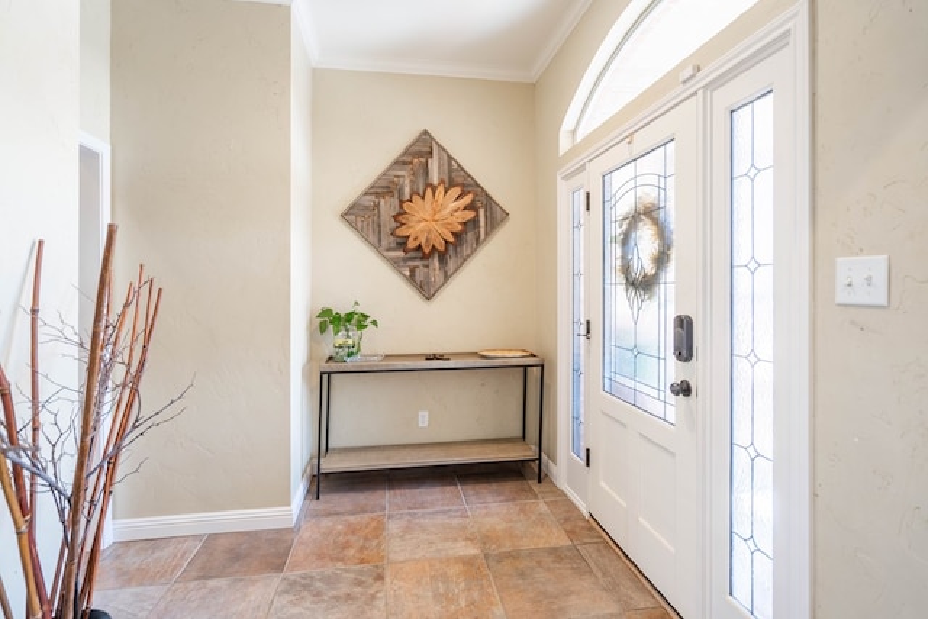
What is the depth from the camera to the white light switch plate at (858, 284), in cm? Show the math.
Opposite edges: (835, 281), (889, 281)
Physical size across the view ≈ 12.7 cm
Apparent size = 889 - 835 = 54 px
Focal length ≈ 430 px
Distance = focal length · physical size / apparent size = 430 · 12.7 / 54 = 101.1 cm
